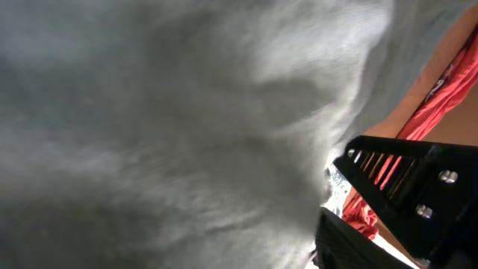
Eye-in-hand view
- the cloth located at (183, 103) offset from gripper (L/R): 1.6 centimeters to the left
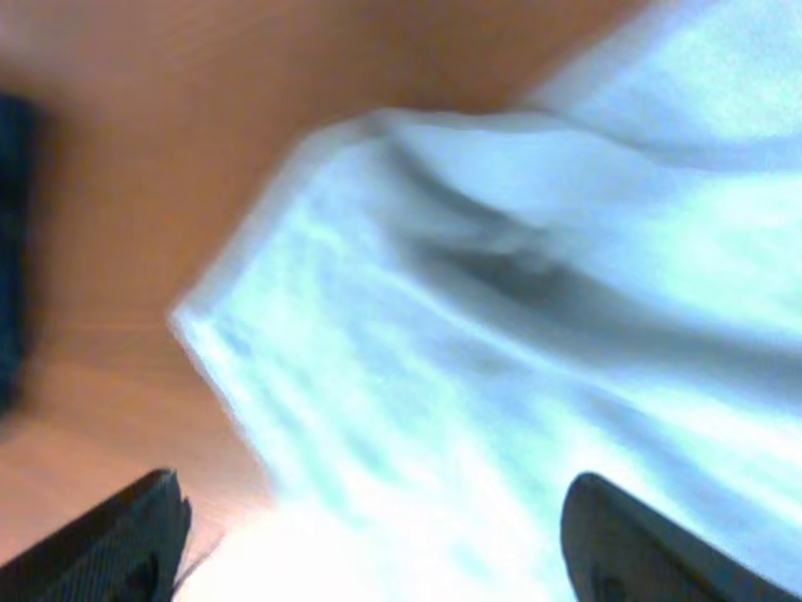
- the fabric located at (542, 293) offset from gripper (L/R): 5.3 centimeters to the right
